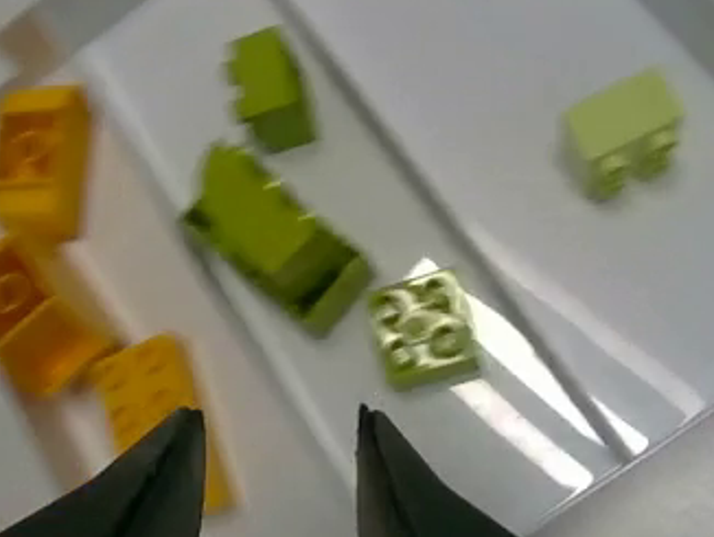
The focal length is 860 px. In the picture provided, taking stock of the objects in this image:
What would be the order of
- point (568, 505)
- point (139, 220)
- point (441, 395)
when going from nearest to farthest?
point (568, 505), point (441, 395), point (139, 220)

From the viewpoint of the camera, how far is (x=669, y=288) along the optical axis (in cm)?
28.3

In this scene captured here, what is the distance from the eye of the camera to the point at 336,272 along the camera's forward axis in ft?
0.94

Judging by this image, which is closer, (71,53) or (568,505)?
(568,505)

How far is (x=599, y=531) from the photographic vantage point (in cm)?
26.9

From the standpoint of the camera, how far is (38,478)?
317mm

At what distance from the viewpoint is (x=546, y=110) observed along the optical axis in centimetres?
31.0

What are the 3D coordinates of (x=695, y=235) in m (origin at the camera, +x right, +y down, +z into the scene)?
(0.110, -0.010, 0.286)

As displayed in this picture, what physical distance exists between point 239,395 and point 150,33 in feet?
0.52

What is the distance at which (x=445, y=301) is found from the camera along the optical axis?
0.28 m

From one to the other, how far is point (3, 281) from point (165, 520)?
20.4 centimetres

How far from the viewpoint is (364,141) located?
0.32 meters

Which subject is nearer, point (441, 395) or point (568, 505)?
point (568, 505)

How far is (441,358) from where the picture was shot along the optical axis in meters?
0.27

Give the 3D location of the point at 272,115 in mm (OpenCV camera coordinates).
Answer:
(-30, -53, 305)

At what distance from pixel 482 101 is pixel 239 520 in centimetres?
17.2

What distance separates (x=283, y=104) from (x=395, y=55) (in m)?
0.06

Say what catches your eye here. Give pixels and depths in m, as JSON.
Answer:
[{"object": "orange legos", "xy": [20, 303], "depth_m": 0.292}, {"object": "lone green lego", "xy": [623, 130], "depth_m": 0.270}]
